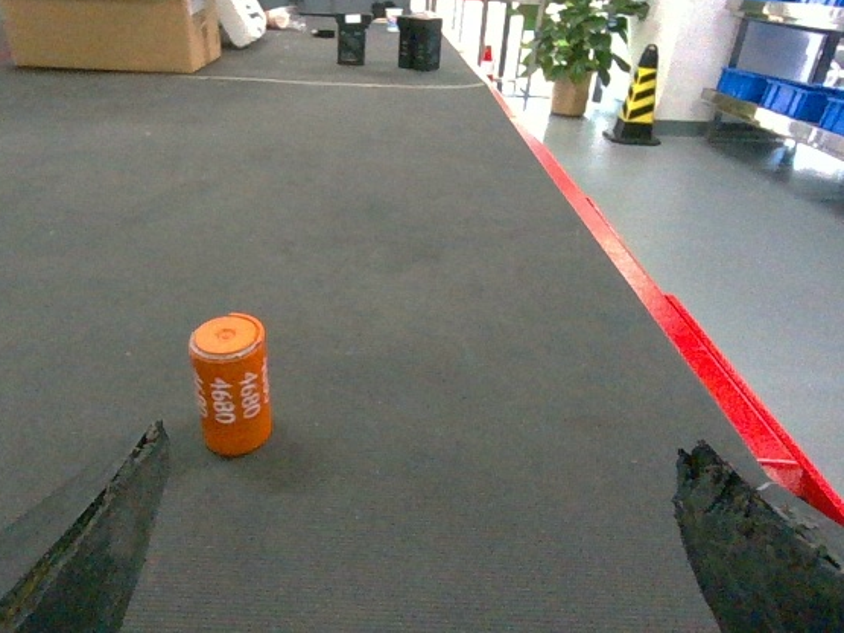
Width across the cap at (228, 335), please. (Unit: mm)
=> approx. 39 mm
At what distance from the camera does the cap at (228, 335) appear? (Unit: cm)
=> approx. 35.2 cm
